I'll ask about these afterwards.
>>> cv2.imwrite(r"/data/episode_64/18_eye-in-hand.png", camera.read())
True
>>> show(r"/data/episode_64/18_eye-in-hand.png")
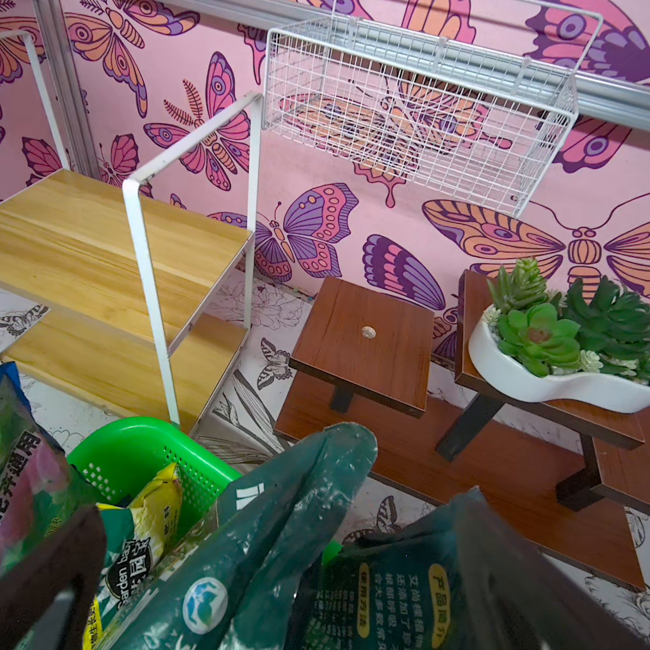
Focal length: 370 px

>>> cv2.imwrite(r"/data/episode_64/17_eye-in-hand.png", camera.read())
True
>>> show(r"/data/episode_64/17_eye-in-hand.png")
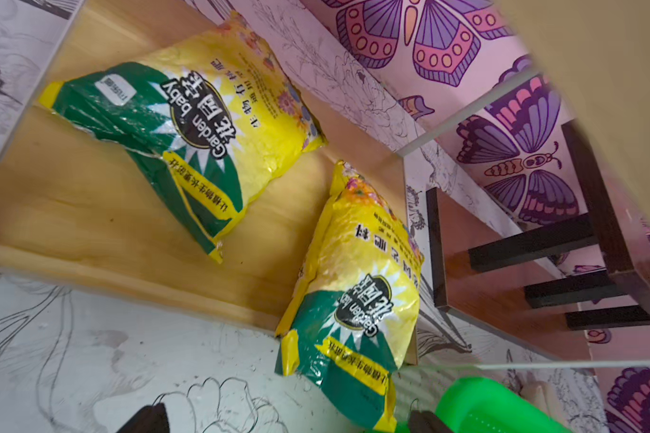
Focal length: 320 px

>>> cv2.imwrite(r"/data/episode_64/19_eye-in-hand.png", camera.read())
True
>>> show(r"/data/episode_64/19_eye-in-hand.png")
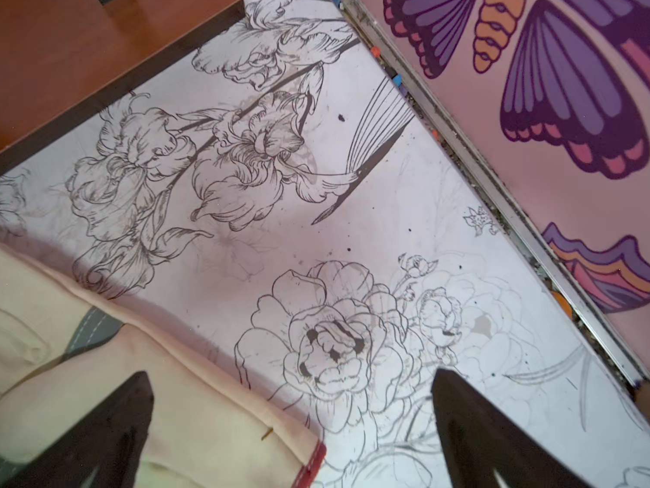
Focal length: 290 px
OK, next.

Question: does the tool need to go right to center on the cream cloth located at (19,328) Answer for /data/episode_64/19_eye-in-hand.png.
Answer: Nope

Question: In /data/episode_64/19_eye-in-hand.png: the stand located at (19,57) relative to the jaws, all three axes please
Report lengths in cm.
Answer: Left by 20.5 cm, up by 9.3 cm and forward by 17.9 cm

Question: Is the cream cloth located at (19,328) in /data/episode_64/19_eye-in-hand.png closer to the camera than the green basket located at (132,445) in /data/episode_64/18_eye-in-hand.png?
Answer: Yep

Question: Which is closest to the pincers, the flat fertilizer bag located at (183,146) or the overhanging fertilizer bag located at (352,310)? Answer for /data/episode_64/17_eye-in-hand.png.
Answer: The overhanging fertilizer bag

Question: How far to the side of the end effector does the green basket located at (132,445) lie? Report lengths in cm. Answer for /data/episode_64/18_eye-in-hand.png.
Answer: Left by 16.7 cm

